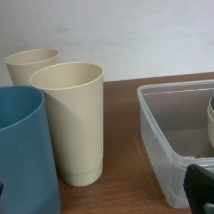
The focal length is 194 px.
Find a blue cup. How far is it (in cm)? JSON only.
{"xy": [1, 148], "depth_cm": 16.5}
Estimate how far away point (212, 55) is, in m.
0.63
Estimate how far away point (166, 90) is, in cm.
34.8
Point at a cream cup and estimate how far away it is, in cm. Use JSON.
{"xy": [73, 119], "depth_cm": 22.8}
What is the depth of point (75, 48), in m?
0.59
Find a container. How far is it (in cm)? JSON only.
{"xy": [156, 124], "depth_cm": 25.7}
